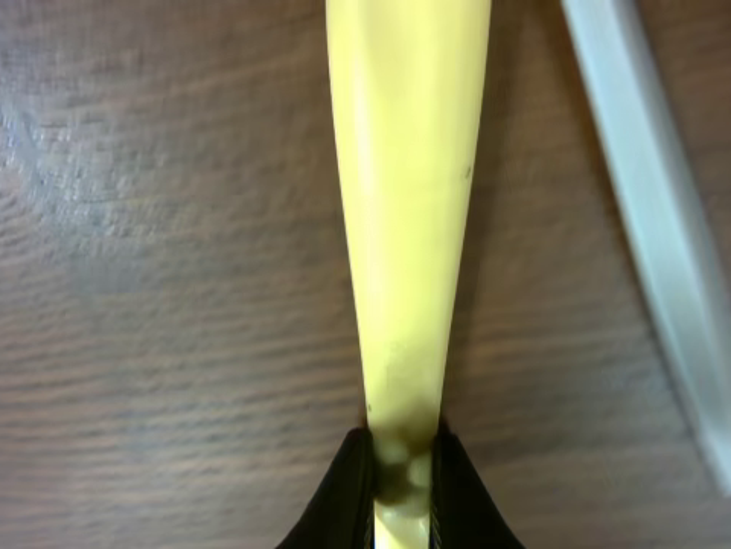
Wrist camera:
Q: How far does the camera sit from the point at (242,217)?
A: 8.5 cm
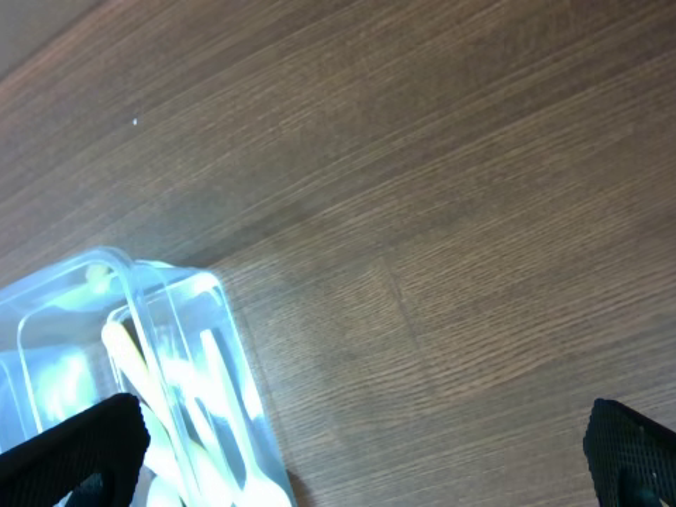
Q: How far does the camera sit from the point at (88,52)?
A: 37.4 cm
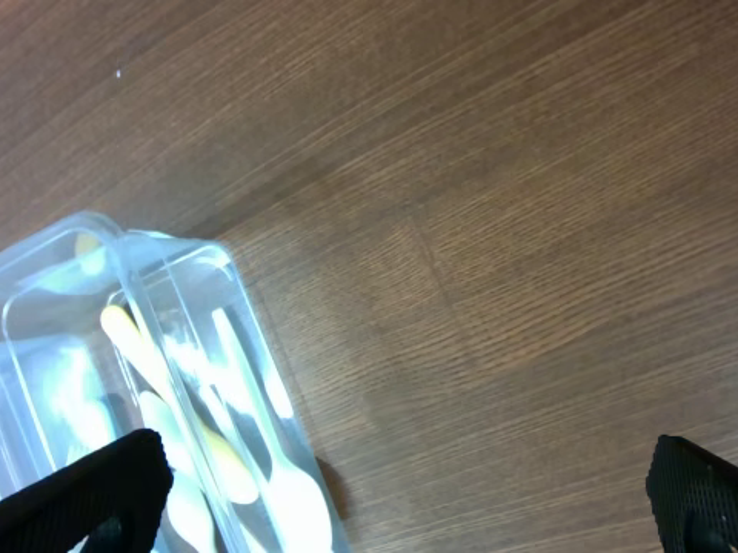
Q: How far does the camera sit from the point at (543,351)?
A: 26.2 cm
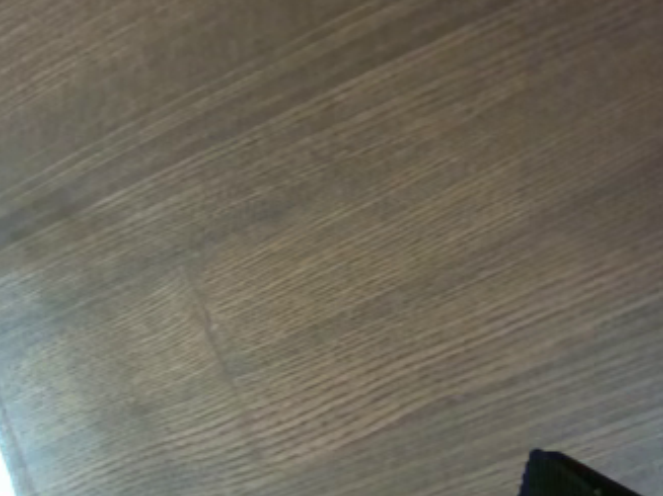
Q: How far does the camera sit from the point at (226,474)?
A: 28.8 cm
